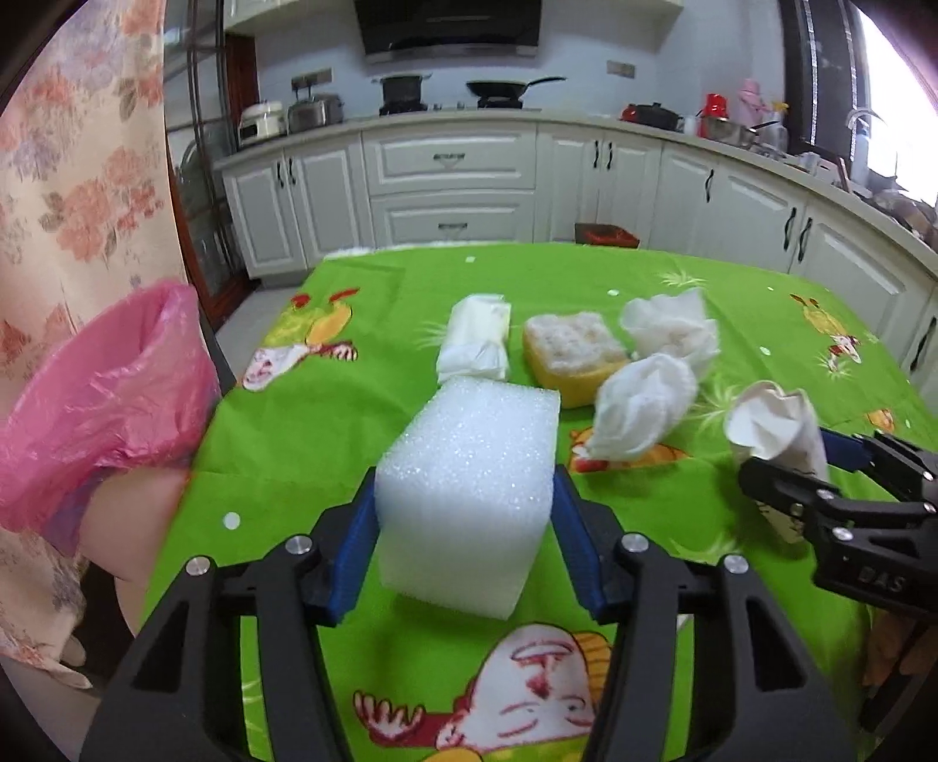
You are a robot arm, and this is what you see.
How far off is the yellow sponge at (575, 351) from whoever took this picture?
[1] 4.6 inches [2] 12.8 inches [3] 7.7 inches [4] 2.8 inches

[3]

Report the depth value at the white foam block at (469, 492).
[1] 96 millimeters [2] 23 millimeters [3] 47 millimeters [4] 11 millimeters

[1]

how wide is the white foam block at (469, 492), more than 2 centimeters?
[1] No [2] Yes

[2]

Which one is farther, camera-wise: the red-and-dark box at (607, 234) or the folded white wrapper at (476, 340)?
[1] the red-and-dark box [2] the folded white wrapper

[1]

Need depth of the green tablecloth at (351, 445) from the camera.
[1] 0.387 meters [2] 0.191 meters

[2]

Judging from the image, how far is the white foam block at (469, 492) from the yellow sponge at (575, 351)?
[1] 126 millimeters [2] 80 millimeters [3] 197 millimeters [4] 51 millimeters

[1]

